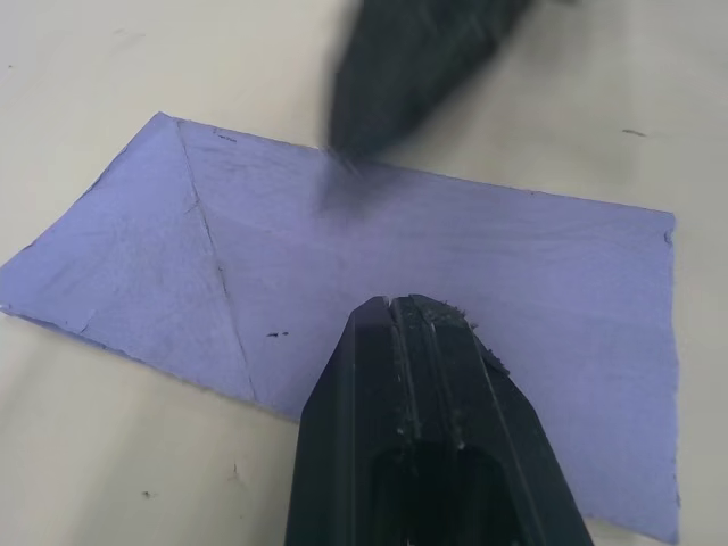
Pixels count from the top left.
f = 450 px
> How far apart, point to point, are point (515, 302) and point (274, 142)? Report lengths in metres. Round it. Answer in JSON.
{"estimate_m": 0.08}
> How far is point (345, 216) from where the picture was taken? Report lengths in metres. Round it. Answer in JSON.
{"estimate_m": 0.12}
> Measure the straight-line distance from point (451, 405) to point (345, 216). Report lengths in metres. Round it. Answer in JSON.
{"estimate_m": 0.07}
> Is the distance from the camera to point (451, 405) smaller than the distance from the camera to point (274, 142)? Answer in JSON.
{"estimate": true}
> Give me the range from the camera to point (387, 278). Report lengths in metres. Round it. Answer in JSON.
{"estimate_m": 0.11}
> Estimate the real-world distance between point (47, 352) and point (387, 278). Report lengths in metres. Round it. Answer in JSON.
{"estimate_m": 0.08}
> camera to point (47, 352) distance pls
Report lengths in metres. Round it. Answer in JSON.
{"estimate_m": 0.10}
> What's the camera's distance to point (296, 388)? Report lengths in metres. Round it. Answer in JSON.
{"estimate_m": 0.09}
